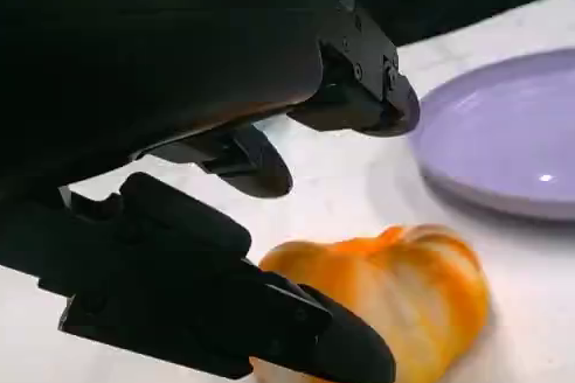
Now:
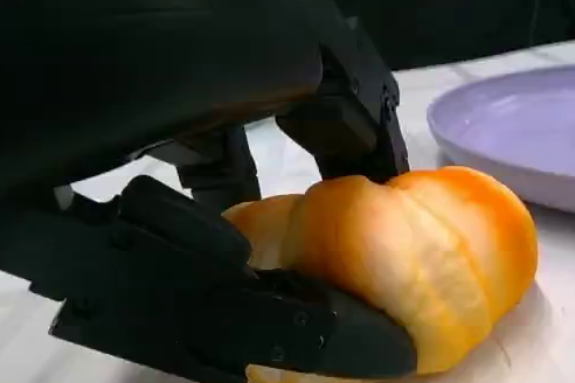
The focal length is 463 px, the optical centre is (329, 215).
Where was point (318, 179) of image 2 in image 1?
hidden
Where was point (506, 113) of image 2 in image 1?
[477, 108]
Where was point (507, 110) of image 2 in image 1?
[478, 104]
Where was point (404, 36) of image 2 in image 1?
out of view
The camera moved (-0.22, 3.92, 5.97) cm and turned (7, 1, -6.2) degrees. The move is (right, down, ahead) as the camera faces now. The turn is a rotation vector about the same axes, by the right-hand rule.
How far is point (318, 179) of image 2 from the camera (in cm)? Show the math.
Same point in image 1: hidden, so can't triangulate
Depth ≈ 27.0 cm
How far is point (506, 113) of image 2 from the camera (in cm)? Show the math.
Same point in image 1: (477, 108)
Lens distortion: small
Corrected for the turn = (477, 108) rotated by (-7, -1, 6.2) degrees = (473, 182)
Disparity in y = 182 - 113 = 69 px
Pixels from centre = 182 - 215 = -33 px
Depth = (focal length * move down - pixels from centre * move ahead) / disparity = (463 * 3.92 - (-33) * 5.97) / 69 = (1814.96 - (-197.01)) / 69 = 2011.97 / 69 = 29.2 cm
